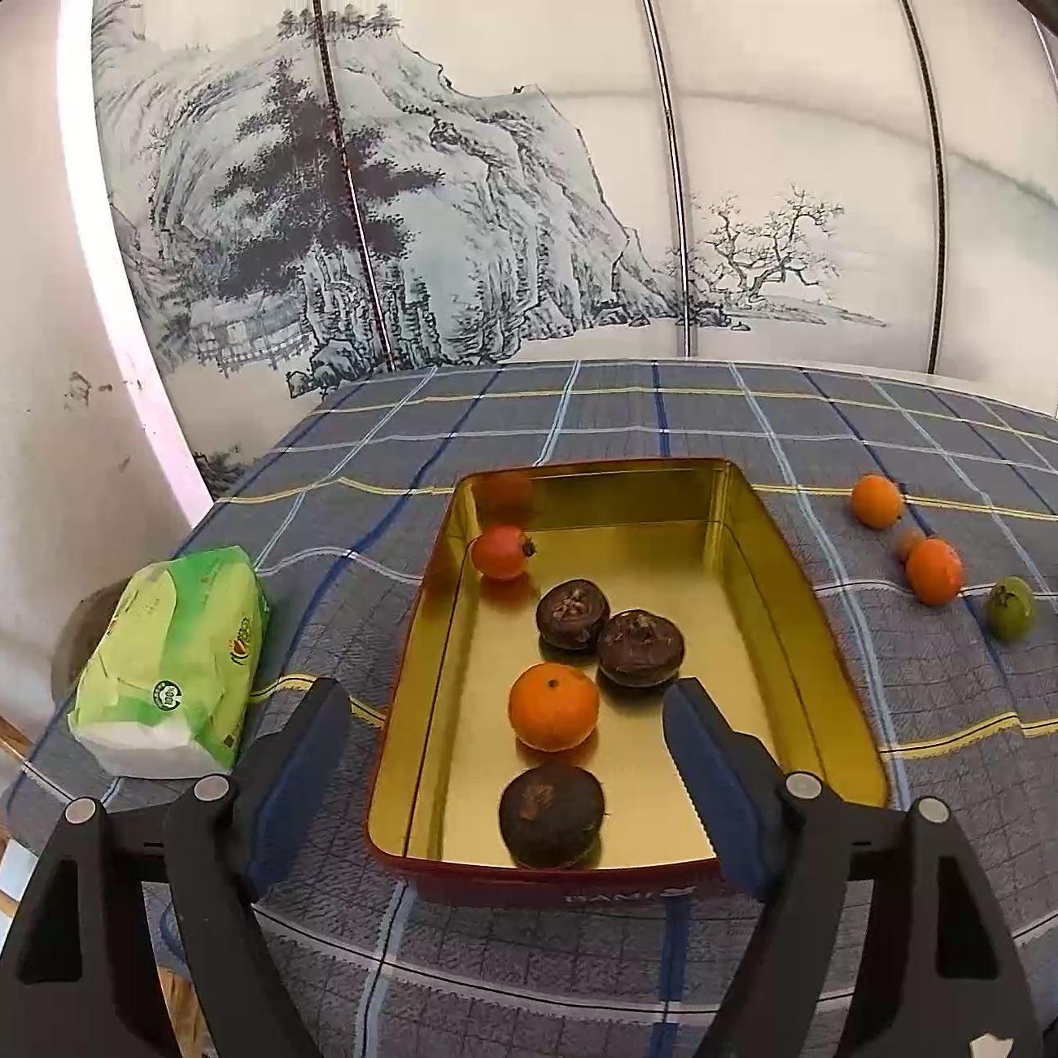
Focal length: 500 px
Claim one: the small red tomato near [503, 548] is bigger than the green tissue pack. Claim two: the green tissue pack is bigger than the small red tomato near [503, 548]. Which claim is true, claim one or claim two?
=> claim two
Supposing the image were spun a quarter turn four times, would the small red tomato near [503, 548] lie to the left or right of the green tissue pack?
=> right
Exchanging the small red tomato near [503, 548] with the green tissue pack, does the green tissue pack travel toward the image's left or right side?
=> right
